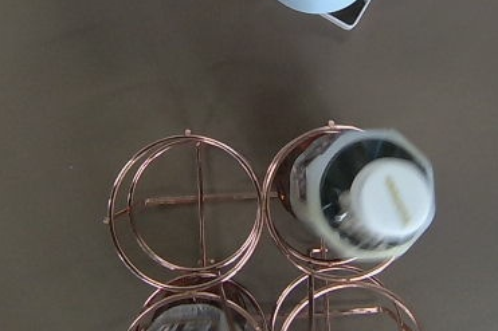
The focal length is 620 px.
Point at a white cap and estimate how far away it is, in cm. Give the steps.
Pixel: (391, 190)
Edges: (351, 199), (432, 199)
Size in pixels = 432 − 351 = 81 px
Actual size ≈ 4.1 cm
Distance from the camera = focal length × actual size ÷ size in pixels = 620 × 4.1 ÷ 81 = 31.4 cm
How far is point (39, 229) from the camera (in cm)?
48.1
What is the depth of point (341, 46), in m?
0.479
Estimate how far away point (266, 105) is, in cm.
47.9
